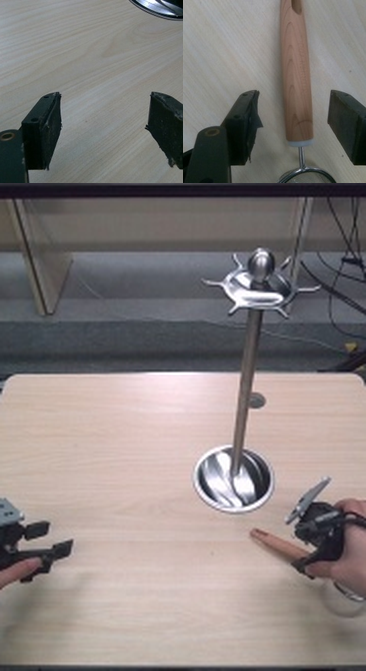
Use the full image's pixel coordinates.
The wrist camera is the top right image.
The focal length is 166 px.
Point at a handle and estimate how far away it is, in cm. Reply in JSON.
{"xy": [294, 76], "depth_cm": 12.5}
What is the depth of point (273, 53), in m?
0.142
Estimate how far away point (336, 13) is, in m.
0.144
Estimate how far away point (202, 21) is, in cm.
13.6
